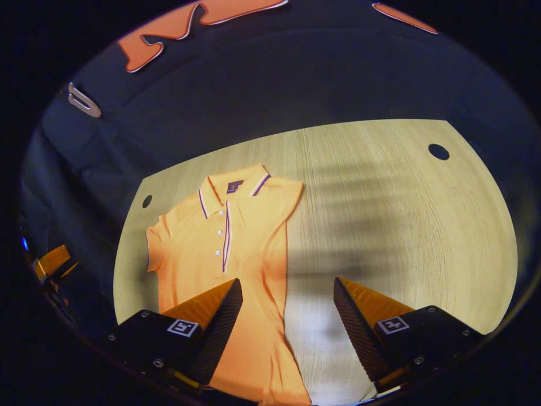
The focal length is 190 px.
(1) In three-dimensional space, how far apart are the table @ (399, 226) and the point at (299, 104) in m? No need to be exact. Answer in JSON.
Solution: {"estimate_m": 0.34}
(2) In three-dimensional space, how far apart are the point at (259, 173) and the shirt @ (225, 254) in m? No need to be exact. Answer in JSON.
Solution: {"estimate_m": 0.20}
(3) In three-dimensional space, how far apart are the point at (369, 83) and the point at (209, 208) in m? No need to be exact. Answer in JSON.
Solution: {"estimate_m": 0.46}
(4) In three-dimensional space, how far apart are the point at (359, 280) and the point at (180, 141) in m? No need to be exact. Answer in JSON.
Solution: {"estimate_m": 0.58}
(5) From where this photo was taken, how far away is the point at (180, 141) in m? No need to be exact. Answer in JSON.
Solution: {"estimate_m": 0.47}
(6) Camera distance of the table @ (399, 226) in m? No need to be exact. Answer in JSON.
Solution: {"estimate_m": 0.23}
